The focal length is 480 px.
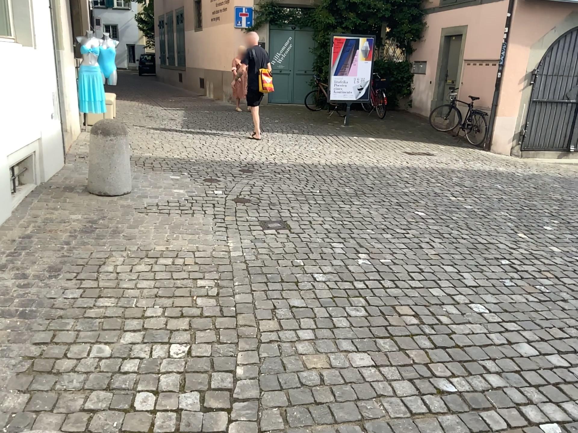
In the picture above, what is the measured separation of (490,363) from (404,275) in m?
1.00

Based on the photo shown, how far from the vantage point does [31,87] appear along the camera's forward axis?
170 inches

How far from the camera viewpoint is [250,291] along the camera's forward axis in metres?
2.93

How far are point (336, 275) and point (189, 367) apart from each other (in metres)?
1.36

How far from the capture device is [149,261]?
126 inches

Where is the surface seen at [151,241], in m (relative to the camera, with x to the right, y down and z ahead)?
(-0.99, 0.18, 3.57)

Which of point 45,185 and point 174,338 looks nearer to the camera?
point 174,338

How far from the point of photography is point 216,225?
13.2 ft

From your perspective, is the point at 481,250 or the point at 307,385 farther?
the point at 481,250

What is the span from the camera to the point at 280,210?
4633 mm

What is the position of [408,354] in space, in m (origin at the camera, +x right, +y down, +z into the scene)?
(0.63, 0.70, 2.43)

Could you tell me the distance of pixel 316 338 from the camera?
2.48 m

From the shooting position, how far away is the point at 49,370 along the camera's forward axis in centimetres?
207

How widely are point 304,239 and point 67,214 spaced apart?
1.95m

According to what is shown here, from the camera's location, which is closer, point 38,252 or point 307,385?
point 307,385

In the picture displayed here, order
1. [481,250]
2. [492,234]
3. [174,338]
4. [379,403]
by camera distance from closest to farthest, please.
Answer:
1. [379,403]
2. [174,338]
3. [481,250]
4. [492,234]

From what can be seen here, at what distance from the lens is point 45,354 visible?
2172 mm

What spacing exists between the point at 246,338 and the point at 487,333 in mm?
1359

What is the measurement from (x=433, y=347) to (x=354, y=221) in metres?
2.07

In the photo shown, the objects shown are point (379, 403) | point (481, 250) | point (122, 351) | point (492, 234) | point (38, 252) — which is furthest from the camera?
point (492, 234)

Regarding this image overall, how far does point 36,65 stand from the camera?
4.42m

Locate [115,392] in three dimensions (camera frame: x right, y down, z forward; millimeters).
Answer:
(-697, 725, 1979)

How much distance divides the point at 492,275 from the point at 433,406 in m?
1.74
